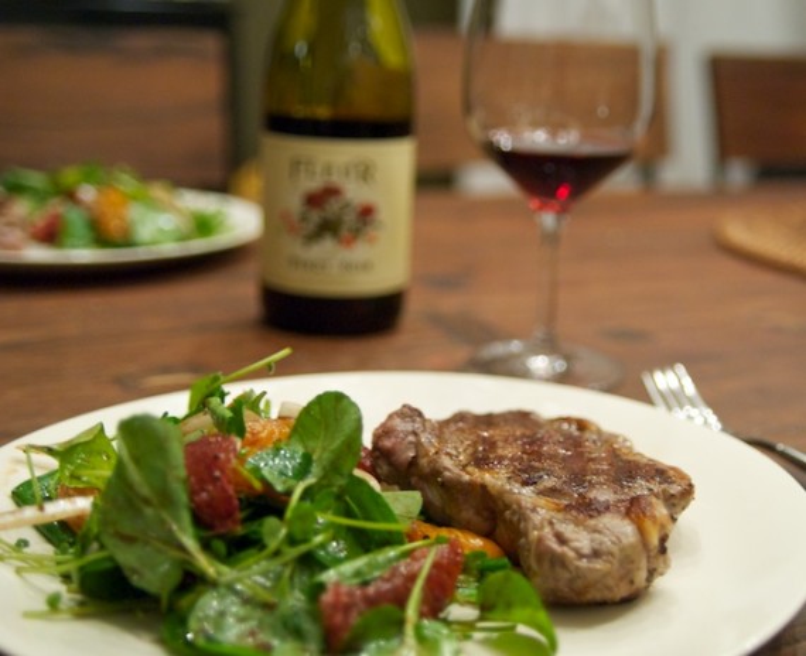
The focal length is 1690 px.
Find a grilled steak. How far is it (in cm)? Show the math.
Pixel: (542, 496)
Opposite edges: (375, 431), (663, 542)
Size in pixels = √((663 − 375)² + (542 − 431)²) = 309 px
Actual size ≈ 11.6 cm
Distance = focal length × actual size / size in pixels = 1690 × 11.6 / 309 = 63.4 cm
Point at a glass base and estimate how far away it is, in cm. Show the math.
Pixel: (547, 364)
Opposite edges: (472, 356), (622, 372)
Size in pixels = √((622 − 472)² + (372 − 356)²) = 151 px
Actual size ≈ 7.8 cm
Distance = focal length × actual size / size in pixels = 1690 × 7.8 / 151 = 87.3 cm
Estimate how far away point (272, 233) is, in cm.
90.8
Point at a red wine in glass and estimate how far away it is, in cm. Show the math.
Pixel: (555, 166)
Opposite edges: (492, 159), (622, 163)
Size in pixels = √((622 − 492)² + (163 − 159)²) = 130 px
Actual size ≈ 6.7 cm
Distance = focal length × actual size / size in pixels = 1690 × 6.7 / 130 = 87.1 cm
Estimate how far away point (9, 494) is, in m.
0.64
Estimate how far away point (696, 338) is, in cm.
94.0
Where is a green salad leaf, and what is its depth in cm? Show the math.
Pixel: (150, 508)
Opposite edges: (140, 416), (161, 598)
Size in pixels = √((161 − 140)² + (598 − 416)²) = 183 px
Actual size ≈ 6.4 cm
Distance = focal length × actual size / size in pixels = 1690 × 6.4 / 183 = 59.1 cm
